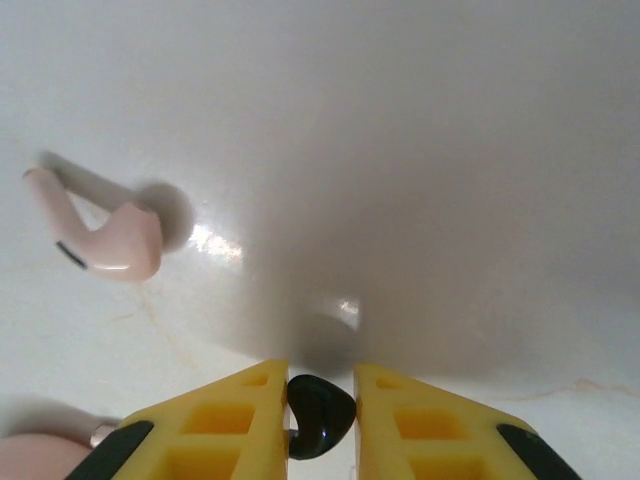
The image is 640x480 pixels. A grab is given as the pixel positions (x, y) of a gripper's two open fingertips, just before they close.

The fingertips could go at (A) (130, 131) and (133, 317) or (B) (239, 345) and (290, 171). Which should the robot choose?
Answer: A

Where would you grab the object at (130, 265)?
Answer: [[89, 321], [129, 87]]

